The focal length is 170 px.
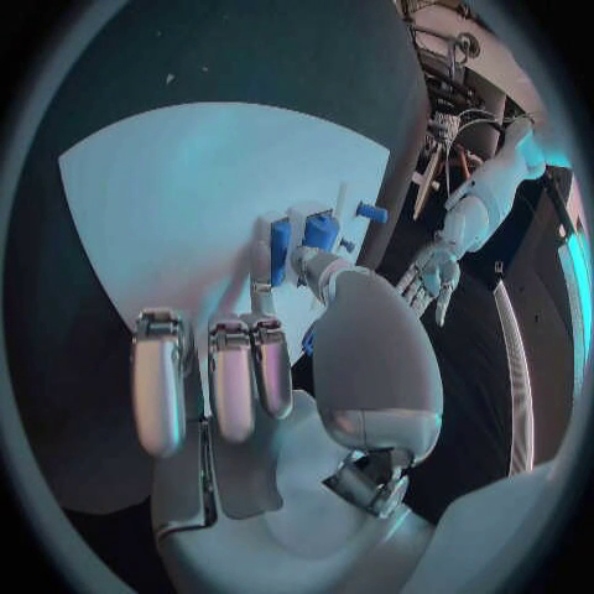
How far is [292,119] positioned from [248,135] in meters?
0.040

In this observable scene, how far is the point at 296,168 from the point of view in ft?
0.413

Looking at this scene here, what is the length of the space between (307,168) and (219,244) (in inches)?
3.71

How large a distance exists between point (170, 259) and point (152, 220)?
0.023 m

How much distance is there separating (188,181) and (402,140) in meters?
0.432

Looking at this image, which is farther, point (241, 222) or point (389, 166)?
point (389, 166)

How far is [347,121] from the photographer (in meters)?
0.136

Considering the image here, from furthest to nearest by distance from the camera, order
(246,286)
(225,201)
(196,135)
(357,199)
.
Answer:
(357,199)
(246,286)
(225,201)
(196,135)

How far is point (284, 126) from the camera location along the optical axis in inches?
3.85

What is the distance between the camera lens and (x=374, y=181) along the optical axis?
244mm

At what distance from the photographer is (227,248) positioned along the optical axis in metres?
0.117

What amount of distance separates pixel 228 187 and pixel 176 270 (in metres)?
0.056

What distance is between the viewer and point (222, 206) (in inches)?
3.87

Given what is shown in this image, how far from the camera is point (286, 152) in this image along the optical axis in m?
0.111

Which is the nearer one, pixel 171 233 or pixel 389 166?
pixel 171 233

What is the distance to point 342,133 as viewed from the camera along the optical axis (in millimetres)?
139

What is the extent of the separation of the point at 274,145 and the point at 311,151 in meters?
0.042

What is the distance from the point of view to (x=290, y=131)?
0.339ft

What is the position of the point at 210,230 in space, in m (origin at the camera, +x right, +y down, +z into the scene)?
(-0.055, -0.036, 0.101)

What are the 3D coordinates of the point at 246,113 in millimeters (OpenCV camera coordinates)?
(-28, -91, 77)

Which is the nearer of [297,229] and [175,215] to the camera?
[175,215]

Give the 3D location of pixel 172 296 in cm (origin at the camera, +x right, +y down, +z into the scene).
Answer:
(-8.4, 0.0, 9.9)

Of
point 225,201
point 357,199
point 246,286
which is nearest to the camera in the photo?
point 225,201
